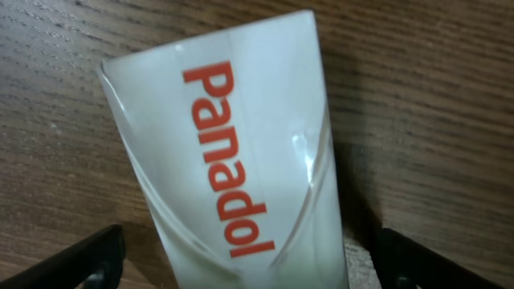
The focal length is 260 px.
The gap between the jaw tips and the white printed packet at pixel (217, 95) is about 59 mm.
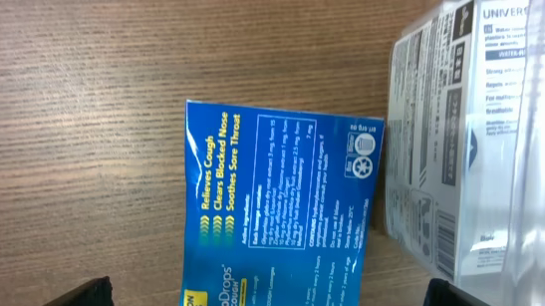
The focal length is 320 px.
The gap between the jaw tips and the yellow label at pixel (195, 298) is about 52 mm.
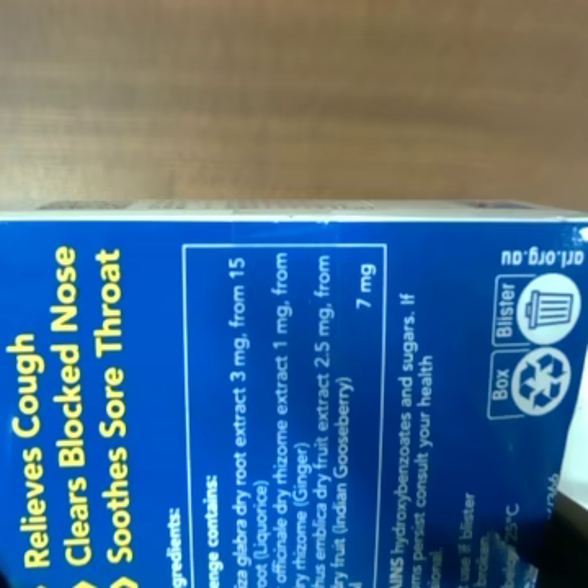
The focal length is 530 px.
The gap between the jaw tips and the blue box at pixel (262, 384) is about 40 mm.
